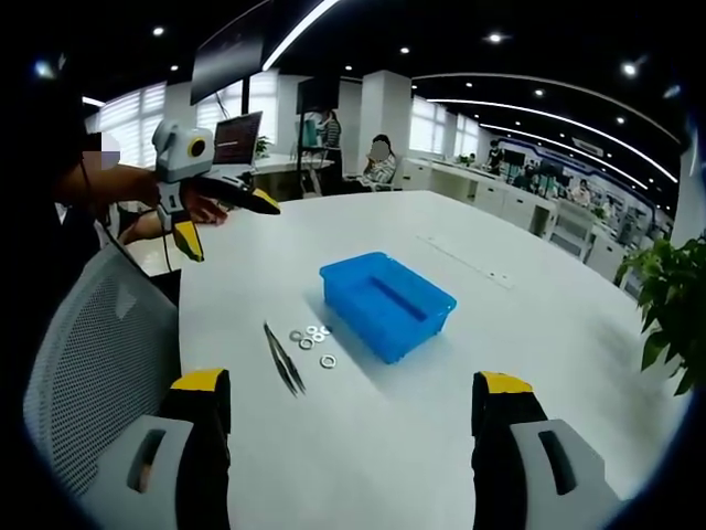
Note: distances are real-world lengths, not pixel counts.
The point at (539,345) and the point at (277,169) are 2.320 m apart.
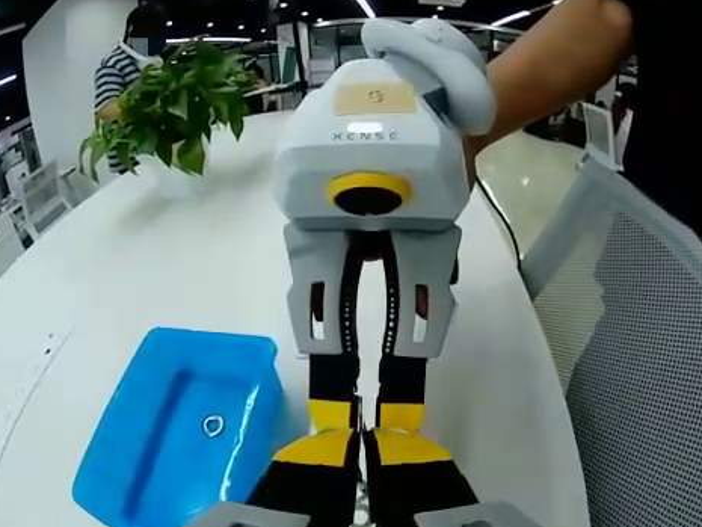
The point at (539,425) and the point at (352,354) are 0.173 m apart.
